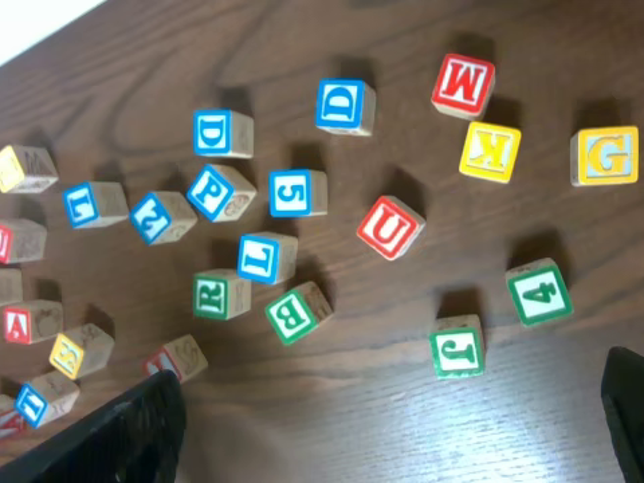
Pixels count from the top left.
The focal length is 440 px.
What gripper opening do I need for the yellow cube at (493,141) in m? 0.030 meters.
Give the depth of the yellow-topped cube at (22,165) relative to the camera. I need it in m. 0.354 meters.
